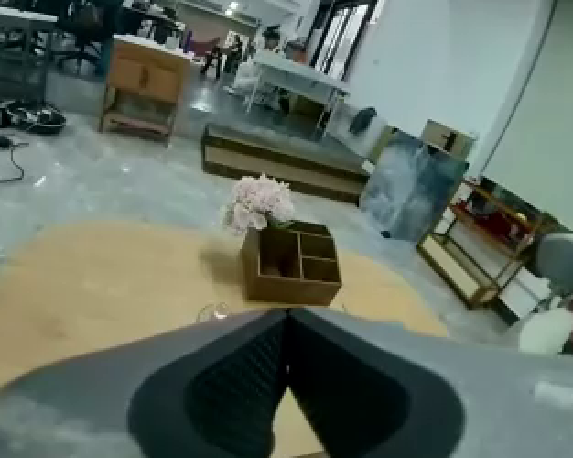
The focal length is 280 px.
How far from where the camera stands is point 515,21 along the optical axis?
4.595 feet

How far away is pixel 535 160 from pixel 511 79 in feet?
2.05

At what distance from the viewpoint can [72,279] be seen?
16.52 inches

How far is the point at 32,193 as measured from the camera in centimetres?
104.9

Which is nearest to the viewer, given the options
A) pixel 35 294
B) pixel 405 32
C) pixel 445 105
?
pixel 35 294

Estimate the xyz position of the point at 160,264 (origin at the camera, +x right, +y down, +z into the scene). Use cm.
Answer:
(-25.3, 7.9, 53.7)

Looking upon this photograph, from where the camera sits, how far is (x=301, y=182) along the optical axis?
87.00 inches

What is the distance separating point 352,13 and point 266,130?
10.419ft

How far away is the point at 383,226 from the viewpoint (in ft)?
6.99

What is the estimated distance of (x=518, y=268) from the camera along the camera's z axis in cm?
158.3

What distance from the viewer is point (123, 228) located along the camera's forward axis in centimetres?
56.5

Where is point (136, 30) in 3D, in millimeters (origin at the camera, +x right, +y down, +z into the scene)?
(-1800, -2270, 2449)

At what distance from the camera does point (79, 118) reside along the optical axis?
70.89 inches

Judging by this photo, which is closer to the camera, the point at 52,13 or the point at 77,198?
the point at 77,198

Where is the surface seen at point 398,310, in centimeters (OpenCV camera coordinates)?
(28.5, 21.7, 70.0)

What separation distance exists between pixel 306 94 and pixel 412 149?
165.3cm

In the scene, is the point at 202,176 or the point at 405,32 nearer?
the point at 202,176

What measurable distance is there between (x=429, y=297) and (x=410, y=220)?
25.98 inches

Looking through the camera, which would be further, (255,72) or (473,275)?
(255,72)

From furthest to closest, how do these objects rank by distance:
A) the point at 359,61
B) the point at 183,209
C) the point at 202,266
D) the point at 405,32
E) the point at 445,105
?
the point at 359,61 > the point at 405,32 > the point at 445,105 > the point at 183,209 > the point at 202,266

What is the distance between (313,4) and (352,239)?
519.0 centimetres

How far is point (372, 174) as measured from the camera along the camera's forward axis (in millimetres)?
2260

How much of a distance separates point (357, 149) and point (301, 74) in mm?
1058
